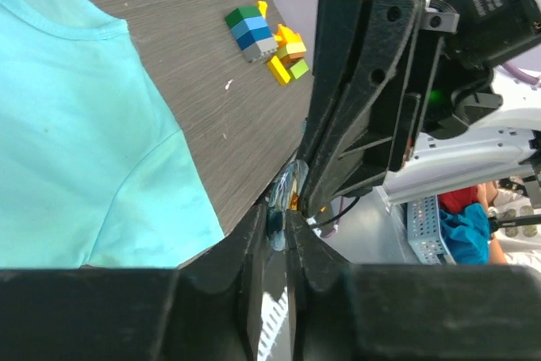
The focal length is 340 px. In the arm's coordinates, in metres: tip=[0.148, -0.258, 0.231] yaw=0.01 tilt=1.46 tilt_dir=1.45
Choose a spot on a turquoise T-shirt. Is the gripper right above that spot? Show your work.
Turquoise T-shirt: at (74, 192)
Where the gripper would land: (73, 284)
Error right in the picture ~ -0.020 m
Error up in the picture ~ 0.072 m
Picture right, in the arm's axes = (cos(yaw), sin(yaw)) = (cos(0.01), sin(0.01)) = (1.000, 0.010)
Picture up, in the arm's axes = (-sin(yaw), cos(yaw)) = (-0.010, 1.000)
Move = error right * picture right + error up * picture up = -0.020 * (1.000, 0.010) + 0.072 * (-0.010, 1.000) = (-0.021, 0.072) m
Goal = tip + move = (0.148, -0.258) + (-0.021, 0.072) = (0.127, -0.186) m
Length of the move = sqrt((-0.021)**2 + 0.072**2) = 0.075 m
Lined up (within 0.02 m)? 0.075 >= 0.02, so no
